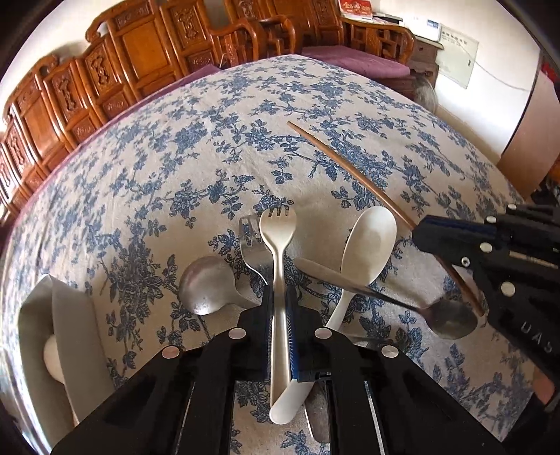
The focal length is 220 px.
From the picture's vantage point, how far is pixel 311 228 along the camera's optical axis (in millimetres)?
161

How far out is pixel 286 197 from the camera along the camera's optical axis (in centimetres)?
17.8

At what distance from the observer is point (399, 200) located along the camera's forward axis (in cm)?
16.7

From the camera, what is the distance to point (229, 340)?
2.89 inches

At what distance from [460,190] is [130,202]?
0.366 m

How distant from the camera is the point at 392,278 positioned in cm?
13.5

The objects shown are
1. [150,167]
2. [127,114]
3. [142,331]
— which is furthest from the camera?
[127,114]

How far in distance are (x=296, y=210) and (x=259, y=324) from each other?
0.347 feet

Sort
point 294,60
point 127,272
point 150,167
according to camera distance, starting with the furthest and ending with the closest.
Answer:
1. point 294,60
2. point 150,167
3. point 127,272

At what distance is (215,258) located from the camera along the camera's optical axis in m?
0.154

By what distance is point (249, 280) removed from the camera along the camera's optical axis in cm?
14.6

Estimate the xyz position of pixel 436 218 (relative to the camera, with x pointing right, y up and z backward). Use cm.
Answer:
(9.3, 1.2, -10.3)

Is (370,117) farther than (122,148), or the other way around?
(122,148)

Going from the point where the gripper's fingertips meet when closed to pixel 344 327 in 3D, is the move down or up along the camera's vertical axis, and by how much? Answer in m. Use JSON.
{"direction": "down", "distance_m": 0.022}

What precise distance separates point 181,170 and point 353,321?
22.1 centimetres

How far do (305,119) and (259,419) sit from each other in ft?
0.977

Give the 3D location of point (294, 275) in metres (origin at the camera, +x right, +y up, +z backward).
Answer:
(0.010, -0.025, -0.145)

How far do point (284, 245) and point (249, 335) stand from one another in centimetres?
6.7

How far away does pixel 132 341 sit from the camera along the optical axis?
0.417 feet

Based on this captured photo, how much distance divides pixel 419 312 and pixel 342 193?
0.113m

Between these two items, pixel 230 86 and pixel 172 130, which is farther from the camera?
pixel 230 86

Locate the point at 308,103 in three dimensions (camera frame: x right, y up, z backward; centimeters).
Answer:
(4.0, 19.0, -26.0)

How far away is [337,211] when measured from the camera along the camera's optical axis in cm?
16.6

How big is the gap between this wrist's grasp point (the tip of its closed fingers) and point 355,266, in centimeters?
5.3

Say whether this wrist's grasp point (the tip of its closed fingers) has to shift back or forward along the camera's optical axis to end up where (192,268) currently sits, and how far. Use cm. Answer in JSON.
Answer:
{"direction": "forward", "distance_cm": 2.2}

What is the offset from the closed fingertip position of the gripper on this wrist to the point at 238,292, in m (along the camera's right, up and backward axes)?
(-0.028, -0.002, -0.011)

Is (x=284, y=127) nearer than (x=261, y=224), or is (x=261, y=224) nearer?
(x=261, y=224)
